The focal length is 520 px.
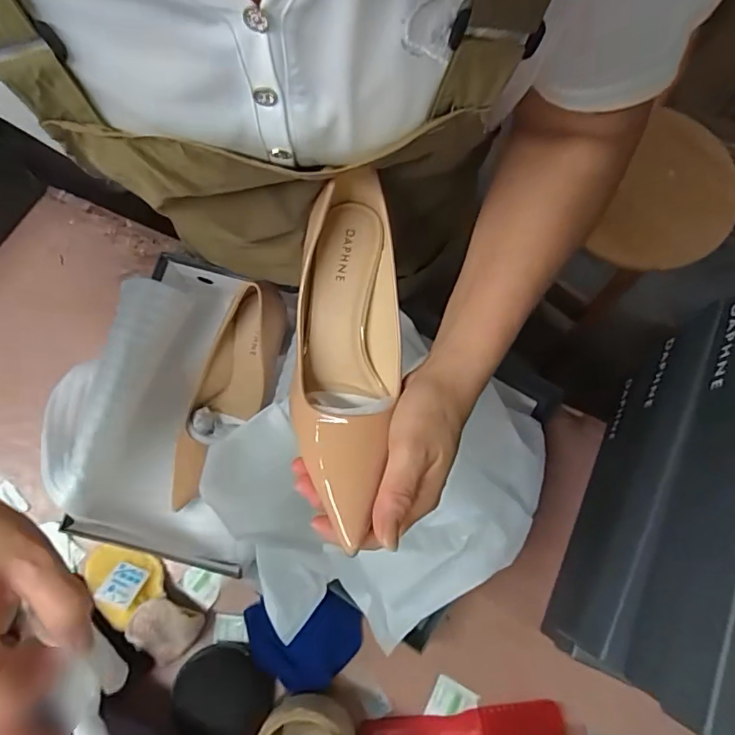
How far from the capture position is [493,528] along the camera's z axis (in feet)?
1.457

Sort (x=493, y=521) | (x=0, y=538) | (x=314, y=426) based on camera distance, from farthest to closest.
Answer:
(x=493, y=521) → (x=314, y=426) → (x=0, y=538)

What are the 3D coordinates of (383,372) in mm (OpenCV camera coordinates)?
(12, 4, 382)

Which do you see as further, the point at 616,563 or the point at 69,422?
the point at 69,422

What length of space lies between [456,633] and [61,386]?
491mm

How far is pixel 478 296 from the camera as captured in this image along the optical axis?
0.361 meters

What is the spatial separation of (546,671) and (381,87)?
55.2cm

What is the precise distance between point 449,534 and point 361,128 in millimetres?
322

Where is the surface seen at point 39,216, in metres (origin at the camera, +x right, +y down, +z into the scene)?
(-0.427, -0.196, 0.659)

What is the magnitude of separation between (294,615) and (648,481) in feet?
1.023

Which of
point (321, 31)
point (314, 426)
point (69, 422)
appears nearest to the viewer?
point (321, 31)

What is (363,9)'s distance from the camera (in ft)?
0.707

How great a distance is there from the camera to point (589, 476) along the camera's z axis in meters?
0.584

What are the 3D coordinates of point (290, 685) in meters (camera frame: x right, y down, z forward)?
(-0.075, 0.308, 0.507)

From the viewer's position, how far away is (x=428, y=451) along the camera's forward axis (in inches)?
12.16

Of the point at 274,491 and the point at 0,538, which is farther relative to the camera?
the point at 274,491

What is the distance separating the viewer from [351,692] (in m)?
0.520

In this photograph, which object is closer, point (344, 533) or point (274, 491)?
point (344, 533)

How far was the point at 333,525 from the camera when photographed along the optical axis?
31.1 centimetres

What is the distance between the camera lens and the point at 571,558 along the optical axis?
1.779 ft

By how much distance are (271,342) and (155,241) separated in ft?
0.837

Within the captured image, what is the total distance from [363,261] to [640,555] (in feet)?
0.956

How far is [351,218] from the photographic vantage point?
15.14 inches
